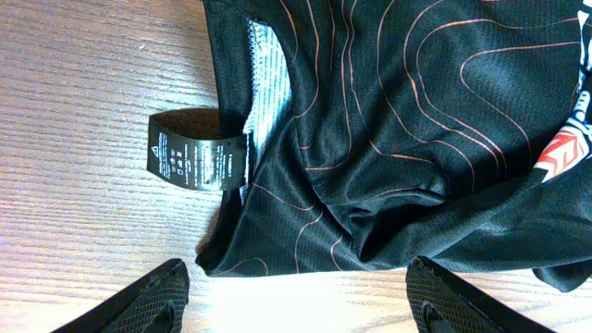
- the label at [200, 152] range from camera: 133 millimeters
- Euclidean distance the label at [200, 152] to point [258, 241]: 66 millimeters
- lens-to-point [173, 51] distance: 126 millimeters
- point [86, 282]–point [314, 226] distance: 145 millimeters
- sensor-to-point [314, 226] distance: 165 millimeters
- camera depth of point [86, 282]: 182 millimeters
